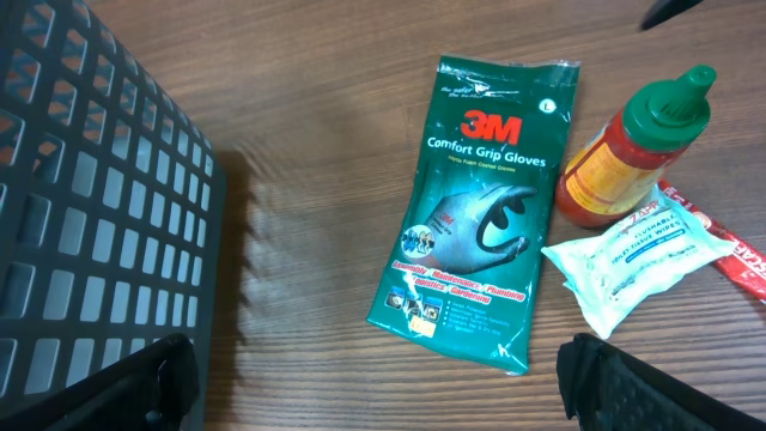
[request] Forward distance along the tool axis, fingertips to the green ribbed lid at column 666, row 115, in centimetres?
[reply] 15.1 cm ahead.
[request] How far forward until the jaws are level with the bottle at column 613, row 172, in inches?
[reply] The bottle at column 613, row 172 is 7.1 in ahead.
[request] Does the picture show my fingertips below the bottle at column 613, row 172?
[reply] Yes.
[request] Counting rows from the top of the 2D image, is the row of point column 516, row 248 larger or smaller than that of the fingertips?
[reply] The row number is smaller for point column 516, row 248.
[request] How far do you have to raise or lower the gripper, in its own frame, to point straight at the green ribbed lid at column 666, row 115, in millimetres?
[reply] The gripper should go 28 mm up.
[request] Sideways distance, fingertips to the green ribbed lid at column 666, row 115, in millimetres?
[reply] 160 mm right, roughly.
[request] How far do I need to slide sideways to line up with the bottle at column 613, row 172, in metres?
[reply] 0.157 m right, more or less.
